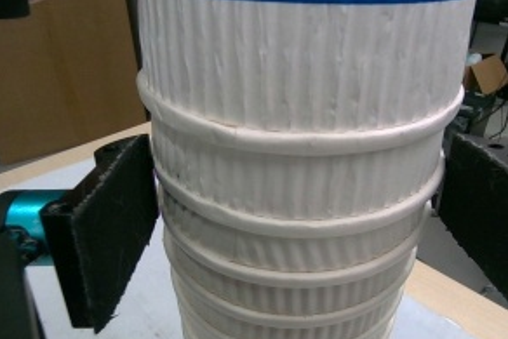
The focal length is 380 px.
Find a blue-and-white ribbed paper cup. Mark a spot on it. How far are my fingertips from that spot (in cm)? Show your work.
Where the fingertips would meet: pixel (297, 198), depth ≈ 11.2 cm
Blue-and-white ribbed paper cup: pixel (300, 77), depth ≈ 5.6 cm
Forward = object depth - fingertip depth = 5.6 - 11.2 = -5.6 cm
Right of the fingertips ≈ -0.4 cm
Down from the fingertips ≈ -2.1 cm
Distance = sqrt(forward^2 + right^2 + down^2) = sqrt((-5.6)^2 + (-0.4)^2 + (-2.1)^2) = 6.0 cm
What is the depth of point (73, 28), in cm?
170.6
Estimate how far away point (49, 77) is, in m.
1.735
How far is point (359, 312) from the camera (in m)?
0.083
